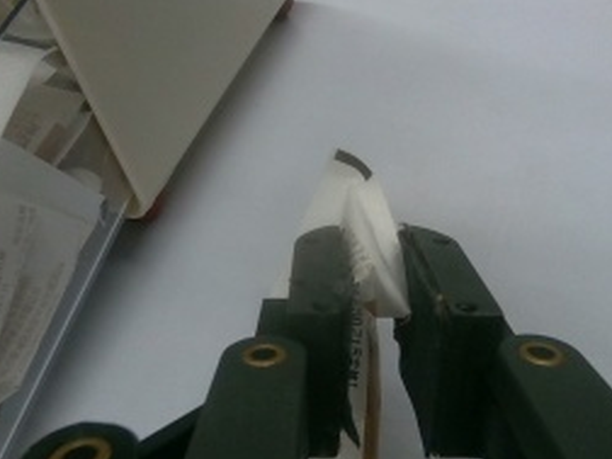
[request] How far back from the lens is point (159,414), in inches?
[reply] 5.1 inches
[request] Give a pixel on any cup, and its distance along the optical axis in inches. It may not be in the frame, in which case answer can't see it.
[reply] can't see it
[request] Give an estimate of the distance between point (222,246) and point (64,346). (in inches)
[reply] 2.0 inches
